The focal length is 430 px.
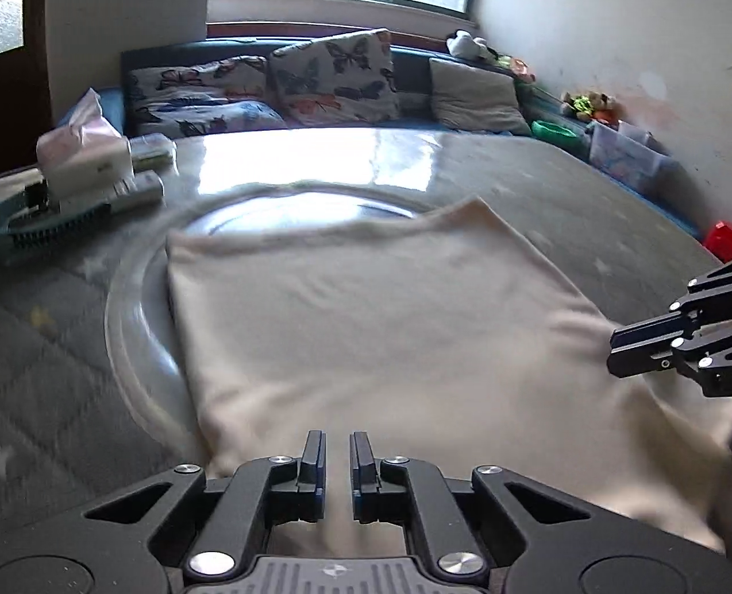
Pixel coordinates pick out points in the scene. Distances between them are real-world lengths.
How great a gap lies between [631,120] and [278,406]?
2638 millimetres

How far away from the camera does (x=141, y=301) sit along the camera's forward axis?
0.247m

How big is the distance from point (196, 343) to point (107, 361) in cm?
5.3

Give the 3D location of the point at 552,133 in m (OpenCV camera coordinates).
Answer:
(1.024, -0.912, 2.067)

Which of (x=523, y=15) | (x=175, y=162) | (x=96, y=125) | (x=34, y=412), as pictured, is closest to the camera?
(x=34, y=412)

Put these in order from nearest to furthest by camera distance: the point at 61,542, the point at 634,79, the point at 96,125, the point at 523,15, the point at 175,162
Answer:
the point at 61,542
the point at 96,125
the point at 175,162
the point at 634,79
the point at 523,15

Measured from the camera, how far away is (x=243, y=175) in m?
0.423

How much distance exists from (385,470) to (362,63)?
7.040 ft

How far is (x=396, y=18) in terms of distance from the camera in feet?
8.453

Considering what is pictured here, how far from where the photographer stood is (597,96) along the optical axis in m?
2.073

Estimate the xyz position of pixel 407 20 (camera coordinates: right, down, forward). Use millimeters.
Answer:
(327, -2013, 2617)

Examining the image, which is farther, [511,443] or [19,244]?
[19,244]

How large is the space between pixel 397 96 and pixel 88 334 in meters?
2.156

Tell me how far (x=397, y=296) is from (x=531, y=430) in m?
0.125

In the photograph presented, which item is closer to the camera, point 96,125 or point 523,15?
point 96,125

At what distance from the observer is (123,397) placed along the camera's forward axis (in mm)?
186

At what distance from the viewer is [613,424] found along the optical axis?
0.687 ft

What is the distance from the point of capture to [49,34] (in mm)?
1264

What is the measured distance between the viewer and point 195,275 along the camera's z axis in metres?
0.270

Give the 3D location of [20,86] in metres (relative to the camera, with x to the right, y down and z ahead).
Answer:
(-1.659, -1.115, 1.399)

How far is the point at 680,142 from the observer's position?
68.26 inches

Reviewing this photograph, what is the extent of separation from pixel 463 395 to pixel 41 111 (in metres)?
2.269

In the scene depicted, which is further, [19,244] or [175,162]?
[175,162]
